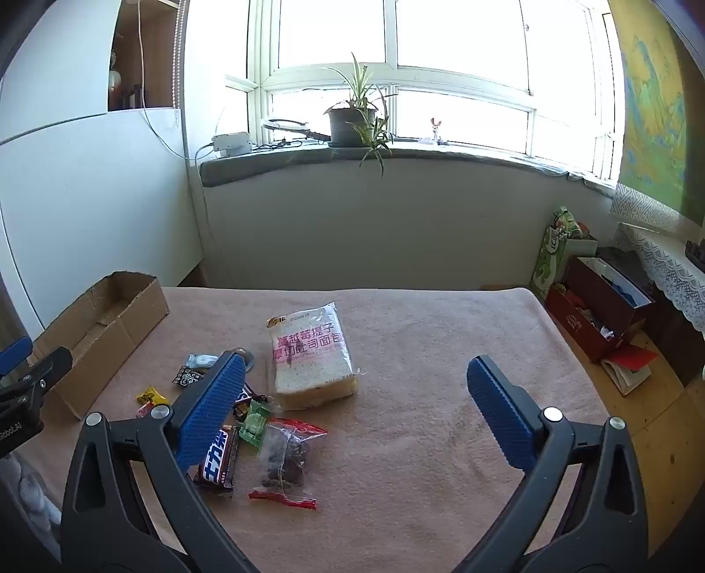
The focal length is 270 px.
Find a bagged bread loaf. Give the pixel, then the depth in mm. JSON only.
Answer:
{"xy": [310, 357], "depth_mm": 257}

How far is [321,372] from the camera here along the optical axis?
0.800ft

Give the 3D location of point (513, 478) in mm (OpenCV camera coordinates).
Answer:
(137, 171, 155)

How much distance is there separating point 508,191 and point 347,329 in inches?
27.53

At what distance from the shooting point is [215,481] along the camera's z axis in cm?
14.9

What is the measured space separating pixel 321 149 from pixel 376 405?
651 millimetres

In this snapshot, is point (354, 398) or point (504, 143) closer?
point (354, 398)

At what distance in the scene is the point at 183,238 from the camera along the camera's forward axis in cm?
72.1

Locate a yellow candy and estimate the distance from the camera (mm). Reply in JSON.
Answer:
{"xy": [152, 396], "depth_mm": 222}

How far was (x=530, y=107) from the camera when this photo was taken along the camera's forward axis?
1.145 metres

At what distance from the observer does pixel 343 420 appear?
230mm

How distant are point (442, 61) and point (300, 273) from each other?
1.401m

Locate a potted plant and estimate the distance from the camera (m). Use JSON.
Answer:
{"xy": [352, 118], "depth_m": 0.657}

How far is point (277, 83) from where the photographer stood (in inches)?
45.00

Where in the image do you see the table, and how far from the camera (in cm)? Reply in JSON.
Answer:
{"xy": [440, 440], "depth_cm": 20.2}

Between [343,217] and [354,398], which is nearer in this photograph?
[354,398]

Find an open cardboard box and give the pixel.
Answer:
(105, 326)

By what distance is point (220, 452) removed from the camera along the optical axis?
17.4 cm

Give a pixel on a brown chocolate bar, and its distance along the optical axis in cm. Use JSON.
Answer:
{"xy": [218, 459], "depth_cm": 16.7}

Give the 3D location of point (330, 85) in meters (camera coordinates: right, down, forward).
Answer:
(-0.122, -1.014, 1.161)

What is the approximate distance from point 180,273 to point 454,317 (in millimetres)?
761

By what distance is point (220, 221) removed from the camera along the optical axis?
0.764 metres

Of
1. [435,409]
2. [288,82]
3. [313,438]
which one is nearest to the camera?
[313,438]
